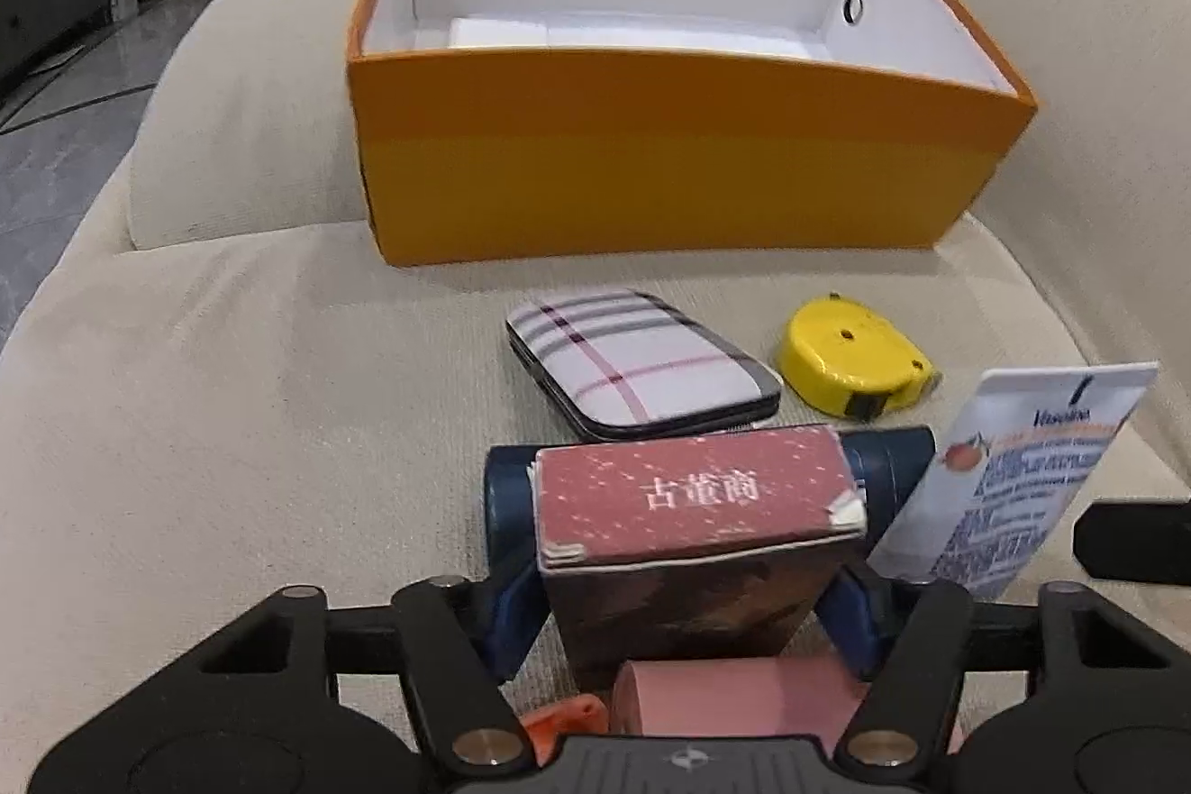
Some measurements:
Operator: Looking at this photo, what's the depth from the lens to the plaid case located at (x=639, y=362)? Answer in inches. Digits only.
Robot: 7.5
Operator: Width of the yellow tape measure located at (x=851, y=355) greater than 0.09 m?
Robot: no
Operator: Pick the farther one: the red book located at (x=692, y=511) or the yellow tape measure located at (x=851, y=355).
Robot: yellow tape measure
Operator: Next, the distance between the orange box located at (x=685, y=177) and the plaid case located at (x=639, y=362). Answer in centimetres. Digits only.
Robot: 11.0
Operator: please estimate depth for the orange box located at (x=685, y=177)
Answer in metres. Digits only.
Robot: 0.265
